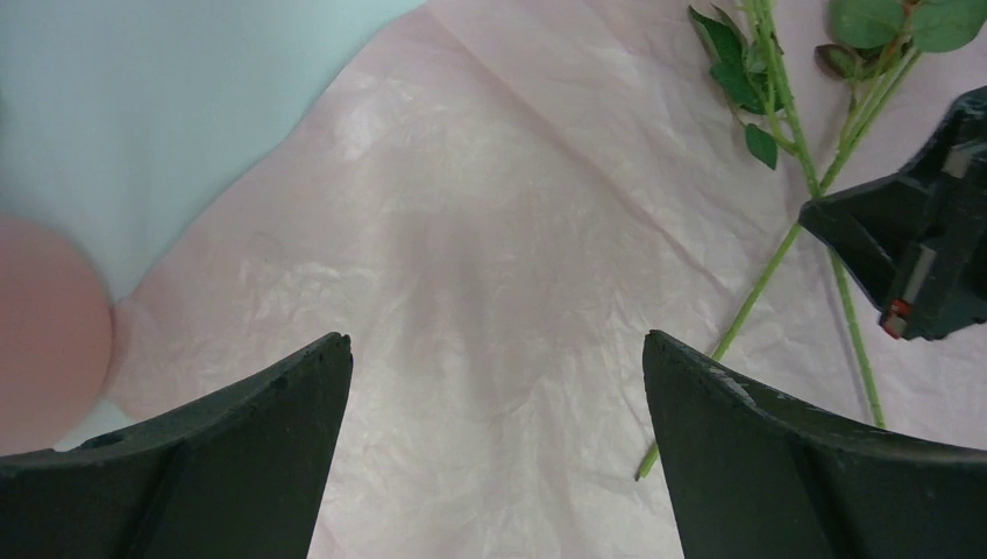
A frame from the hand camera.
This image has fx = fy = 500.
[request] If I wanted my jaws lined up with the vase @ [47, 332], how far would I slide sideways (meters)?
[reply] left: 0.182 metres
[request] Operator question: is the opened pink wrapping paper @ [466, 233] to the gripper's left in this view? Return a boolean.
[reply] true
[request] What's the approach-axis offset to the vase @ [47, 332] from the fingertips (meters)?
[reply] 0.033 metres
[request] From the tips of the fingers, how far forward along the approach axis is the opened pink wrapping paper @ [466, 233] (meters)?
[reply] 0.112 metres
